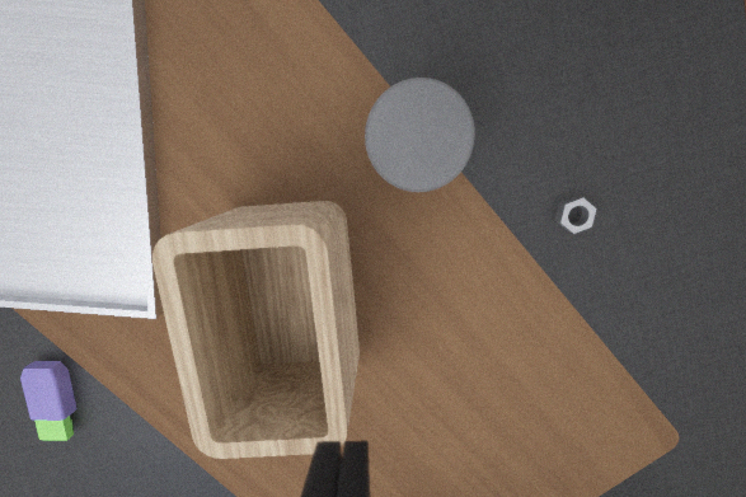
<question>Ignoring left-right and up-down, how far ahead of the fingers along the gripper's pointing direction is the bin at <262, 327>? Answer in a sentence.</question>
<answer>The axial distance from the jaws to the bin at <262, 327> is 14.2cm.</answer>
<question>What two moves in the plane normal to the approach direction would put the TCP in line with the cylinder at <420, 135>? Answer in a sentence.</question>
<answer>The lateral and vertical move bringing the gripper in line with the cylinder at <420, 135> is 2.5cm to the right and 7.2cm up.</answer>
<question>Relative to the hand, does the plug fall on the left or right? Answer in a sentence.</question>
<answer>Relative to the gripper, the plug is on the left.</answer>
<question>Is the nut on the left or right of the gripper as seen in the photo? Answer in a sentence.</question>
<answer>The lateral correction needed for the nut is to the right.</answer>
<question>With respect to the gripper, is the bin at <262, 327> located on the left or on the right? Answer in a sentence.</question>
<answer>Relative to my fingers, the bin at <262, 327> is on my left.</answer>
